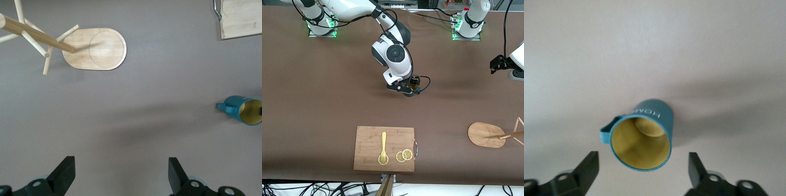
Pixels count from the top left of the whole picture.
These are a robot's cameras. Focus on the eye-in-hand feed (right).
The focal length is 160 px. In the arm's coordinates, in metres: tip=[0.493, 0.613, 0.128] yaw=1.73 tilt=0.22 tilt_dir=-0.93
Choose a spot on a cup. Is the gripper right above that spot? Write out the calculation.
Cup: at (643, 140)
Spot straight below the gripper: (663, 115)
Offset right in the picture ≈ -0.033 m
Offset up in the picture ≈ -0.041 m
Picture right, in the arm's axes = (cos(yaw), sin(yaw)) = (cos(1.73), sin(1.73)) = (-0.159, 0.987)
Picture up, in the arm's axes = (-sin(yaw), cos(yaw)) = (-0.987, -0.159)
Move = offset right · picture right + offset up · picture up = -0.033 · (-0.159, 0.987) + (-0.041) · (-0.987, -0.159) = (0.046, -0.026) m
New position = tip + move = (0.493, 0.613) + (0.046, -0.026) = (0.539, 0.587) m
Distance to move = √(0.046² + (-0.026)²) = 0.053 m
Lined up (within 0.02 m)? 0.053 ≥ 0.02, so no
